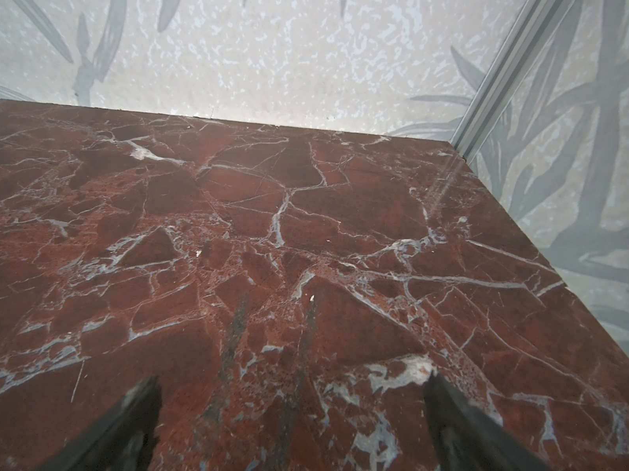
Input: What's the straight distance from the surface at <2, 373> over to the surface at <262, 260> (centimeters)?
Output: 17.2 centimeters.
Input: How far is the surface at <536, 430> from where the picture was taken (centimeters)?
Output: 18.0 centimeters.
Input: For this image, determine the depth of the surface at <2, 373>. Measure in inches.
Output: 5.4 inches.
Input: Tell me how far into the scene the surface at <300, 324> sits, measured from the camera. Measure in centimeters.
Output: 19.4 centimeters.
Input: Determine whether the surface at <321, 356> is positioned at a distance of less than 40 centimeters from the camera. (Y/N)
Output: Y.
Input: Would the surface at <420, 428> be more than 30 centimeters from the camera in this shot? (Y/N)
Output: N.
